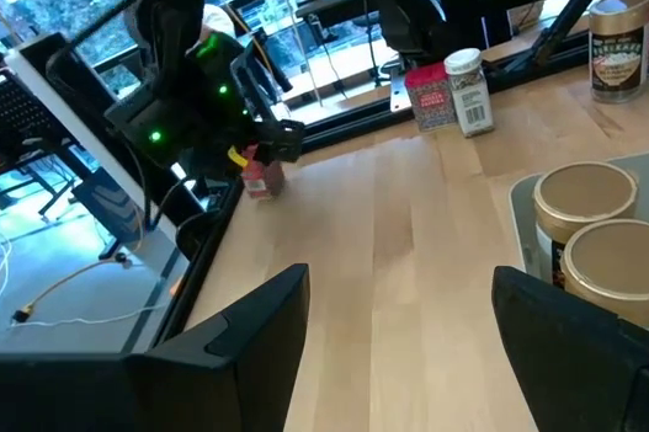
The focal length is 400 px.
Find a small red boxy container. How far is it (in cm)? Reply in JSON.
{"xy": [431, 105], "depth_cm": 58.1}
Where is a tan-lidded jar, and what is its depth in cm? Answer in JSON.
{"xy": [628, 260], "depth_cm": 20.7}
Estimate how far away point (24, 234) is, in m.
3.529
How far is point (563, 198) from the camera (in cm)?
25.5
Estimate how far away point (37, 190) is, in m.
3.729
